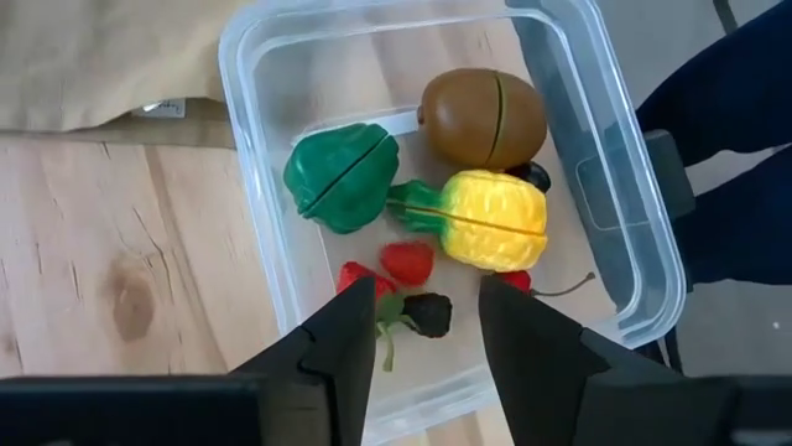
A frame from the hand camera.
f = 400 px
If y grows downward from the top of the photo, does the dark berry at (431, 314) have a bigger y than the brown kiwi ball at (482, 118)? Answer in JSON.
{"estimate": "yes"}
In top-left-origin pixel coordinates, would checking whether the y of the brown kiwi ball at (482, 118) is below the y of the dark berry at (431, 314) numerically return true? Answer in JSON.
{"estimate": "yes"}
